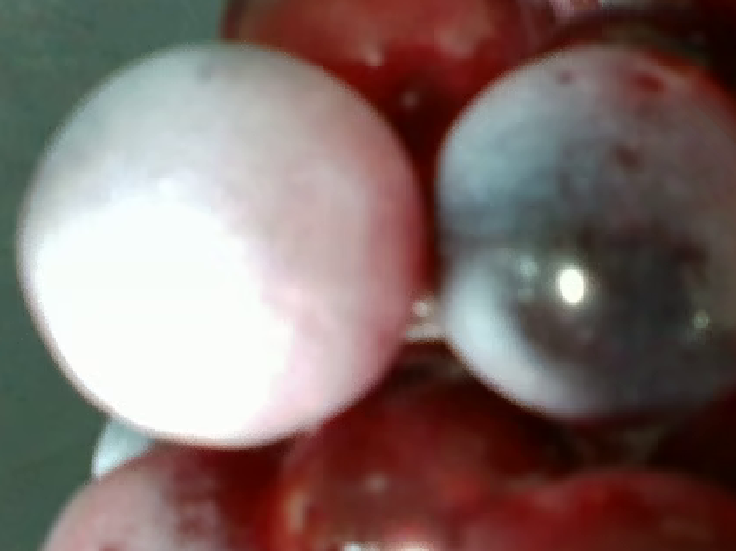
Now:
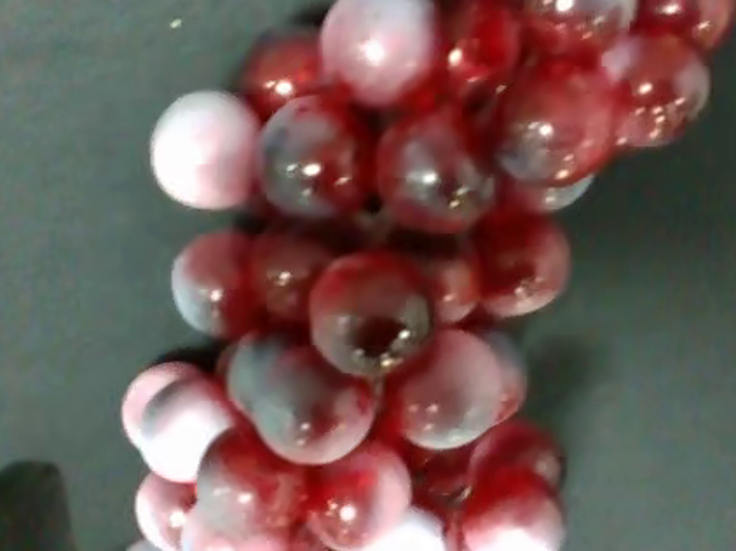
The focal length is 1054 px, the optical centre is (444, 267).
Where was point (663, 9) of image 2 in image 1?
out of view
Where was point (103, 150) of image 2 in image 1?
out of view
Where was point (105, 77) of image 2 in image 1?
out of view
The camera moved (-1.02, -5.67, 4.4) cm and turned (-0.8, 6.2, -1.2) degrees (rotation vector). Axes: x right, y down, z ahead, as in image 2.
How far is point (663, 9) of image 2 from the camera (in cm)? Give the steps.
Match in image 1: out of view, so can't triangulate
Estimated depth ≈ 16.6 cm
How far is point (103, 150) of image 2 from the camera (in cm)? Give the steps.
Match in image 1: out of view, so can't triangulate
Estimated depth ≈ 19.2 cm
